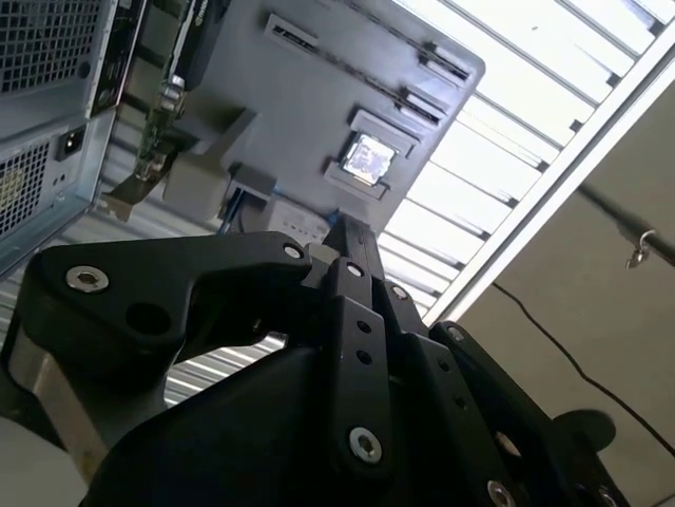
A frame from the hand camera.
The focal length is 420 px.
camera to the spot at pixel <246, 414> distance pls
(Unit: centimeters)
6.7 centimeters
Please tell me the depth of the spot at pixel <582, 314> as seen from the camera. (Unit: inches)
58.4 inches
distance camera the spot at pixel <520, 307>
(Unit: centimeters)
145.8 centimeters
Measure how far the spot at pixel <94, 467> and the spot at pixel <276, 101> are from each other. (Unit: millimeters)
305 millimeters
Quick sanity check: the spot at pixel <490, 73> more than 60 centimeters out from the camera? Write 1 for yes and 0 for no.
0
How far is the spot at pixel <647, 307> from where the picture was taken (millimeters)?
1465 millimeters
